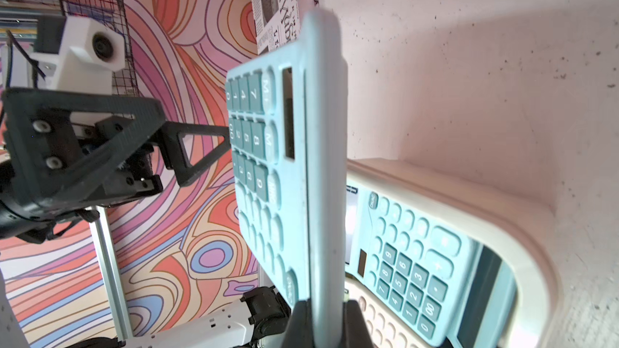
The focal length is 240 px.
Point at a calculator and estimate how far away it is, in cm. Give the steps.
Pixel: (286, 90)
Opposite edges: (286, 44), (286, 300)
Span in pixels = 300 − 44 = 256 px
Real span ≈ 10.5 cm
Distance from the camera = focal length × real span / span in pixels = 240 × 10.5 / 256 = 9.8 cm
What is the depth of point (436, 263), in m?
0.211
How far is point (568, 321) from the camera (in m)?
0.210
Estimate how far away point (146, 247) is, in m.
0.626
